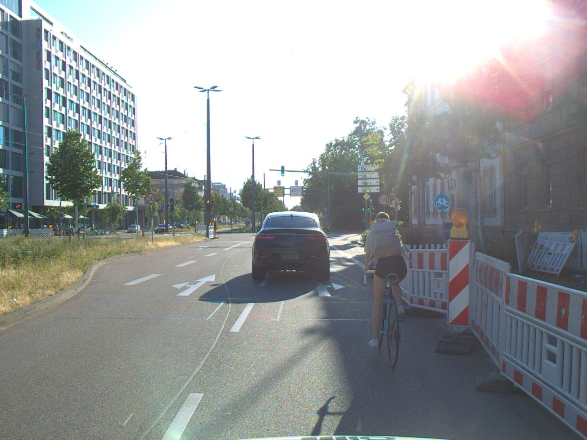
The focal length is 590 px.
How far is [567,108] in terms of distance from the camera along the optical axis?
20.6m

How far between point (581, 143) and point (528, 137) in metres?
4.81

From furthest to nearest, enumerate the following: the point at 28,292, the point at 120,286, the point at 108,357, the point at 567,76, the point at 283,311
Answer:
the point at 567,76, the point at 120,286, the point at 28,292, the point at 283,311, the point at 108,357

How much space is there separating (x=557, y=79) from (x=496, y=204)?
8230 millimetres

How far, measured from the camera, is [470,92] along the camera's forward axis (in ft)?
60.3

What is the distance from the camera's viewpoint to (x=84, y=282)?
1364cm

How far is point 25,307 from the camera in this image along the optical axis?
32.2 feet

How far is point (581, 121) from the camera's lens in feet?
58.0

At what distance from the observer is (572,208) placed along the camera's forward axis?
2034cm

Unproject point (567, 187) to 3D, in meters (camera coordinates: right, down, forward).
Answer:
(9.71, -1.09, 20.68)

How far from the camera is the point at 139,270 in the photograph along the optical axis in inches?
732

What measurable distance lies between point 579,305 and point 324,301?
24.5 ft

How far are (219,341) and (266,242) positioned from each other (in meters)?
6.95

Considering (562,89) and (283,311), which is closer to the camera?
(283,311)

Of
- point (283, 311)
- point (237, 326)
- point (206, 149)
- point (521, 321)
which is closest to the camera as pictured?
point (521, 321)

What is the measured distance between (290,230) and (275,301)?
317 cm

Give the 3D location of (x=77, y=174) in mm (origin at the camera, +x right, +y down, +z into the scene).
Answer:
(-9797, -1978, 27361)

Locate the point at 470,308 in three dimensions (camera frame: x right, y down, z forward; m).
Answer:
(2.19, 1.05, 7.25)

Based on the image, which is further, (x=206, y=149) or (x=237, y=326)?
(x=206, y=149)

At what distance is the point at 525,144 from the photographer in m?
24.3

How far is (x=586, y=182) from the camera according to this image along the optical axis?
772 inches

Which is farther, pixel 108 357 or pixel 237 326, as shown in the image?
pixel 237 326

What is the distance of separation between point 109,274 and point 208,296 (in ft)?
19.4
